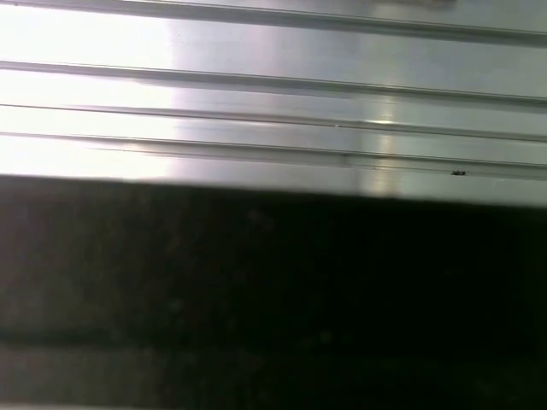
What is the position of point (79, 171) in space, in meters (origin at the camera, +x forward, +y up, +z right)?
(0.188, 0.021, -0.108)

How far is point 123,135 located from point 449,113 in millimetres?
191

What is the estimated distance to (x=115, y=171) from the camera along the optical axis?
0.19 m

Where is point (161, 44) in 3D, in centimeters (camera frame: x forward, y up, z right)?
(19.2, 9.3, -6.2)

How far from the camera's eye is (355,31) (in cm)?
19.6

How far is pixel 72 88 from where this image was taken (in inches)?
7.48

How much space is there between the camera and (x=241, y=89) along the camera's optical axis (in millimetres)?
195

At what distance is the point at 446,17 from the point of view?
0.652 feet

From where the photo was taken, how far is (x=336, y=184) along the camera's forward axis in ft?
0.64

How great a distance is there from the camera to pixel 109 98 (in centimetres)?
19.1

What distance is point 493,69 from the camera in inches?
7.90

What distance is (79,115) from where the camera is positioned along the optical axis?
19.1cm

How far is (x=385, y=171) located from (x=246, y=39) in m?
0.11

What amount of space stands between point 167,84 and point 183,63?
0.01 meters

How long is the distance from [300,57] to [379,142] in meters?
0.07

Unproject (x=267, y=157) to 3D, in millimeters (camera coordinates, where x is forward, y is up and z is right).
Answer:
(195, 29, -3)

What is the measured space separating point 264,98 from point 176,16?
0.07 meters

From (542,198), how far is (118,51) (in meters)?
0.26
